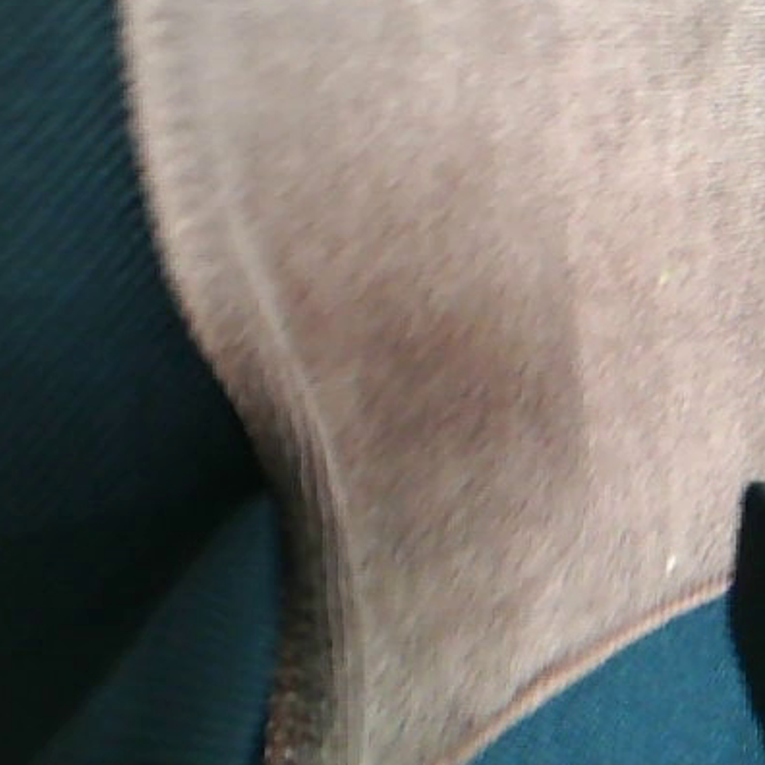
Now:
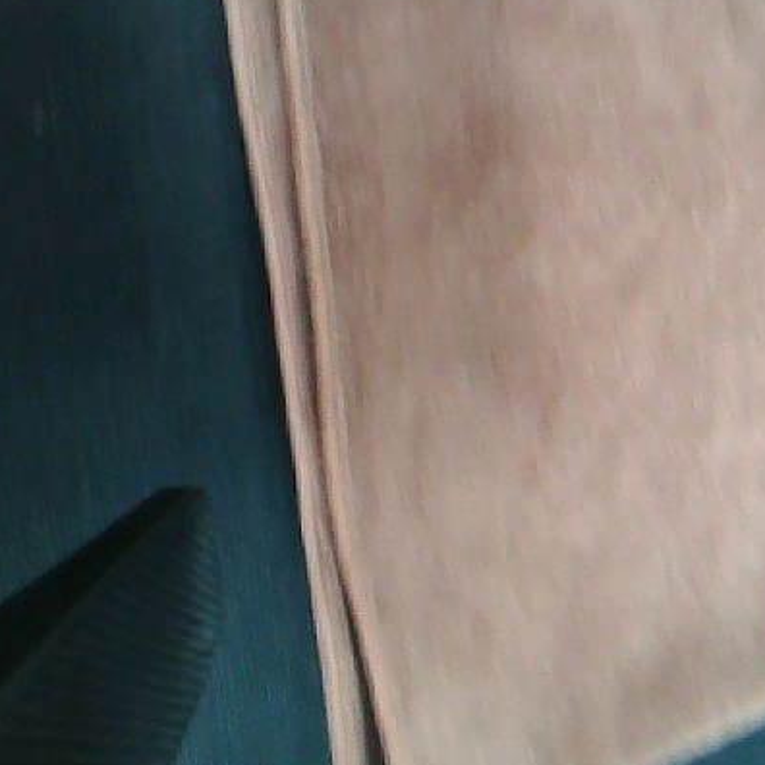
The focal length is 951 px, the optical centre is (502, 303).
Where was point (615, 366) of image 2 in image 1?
out of view
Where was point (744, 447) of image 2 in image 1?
out of view
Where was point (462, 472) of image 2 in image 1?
out of view
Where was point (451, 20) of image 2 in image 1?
out of view
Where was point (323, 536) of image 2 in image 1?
out of view
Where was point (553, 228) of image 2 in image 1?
out of view
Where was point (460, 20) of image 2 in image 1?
out of view
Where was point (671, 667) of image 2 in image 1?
out of view
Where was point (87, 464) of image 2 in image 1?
out of view
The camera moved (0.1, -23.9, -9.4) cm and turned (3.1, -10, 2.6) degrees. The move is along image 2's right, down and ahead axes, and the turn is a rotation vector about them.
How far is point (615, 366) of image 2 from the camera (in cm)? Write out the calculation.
Same point in image 1: out of view, so can't triangulate
Depth ≈ 21.5 cm
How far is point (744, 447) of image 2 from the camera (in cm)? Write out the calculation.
Same point in image 1: out of view, so can't triangulate
Depth ≈ 23.9 cm
